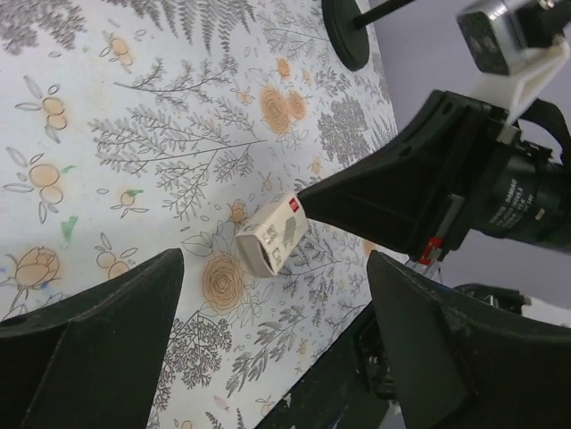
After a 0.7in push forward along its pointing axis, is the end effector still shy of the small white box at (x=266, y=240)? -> Yes
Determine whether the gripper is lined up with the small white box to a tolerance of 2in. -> Yes
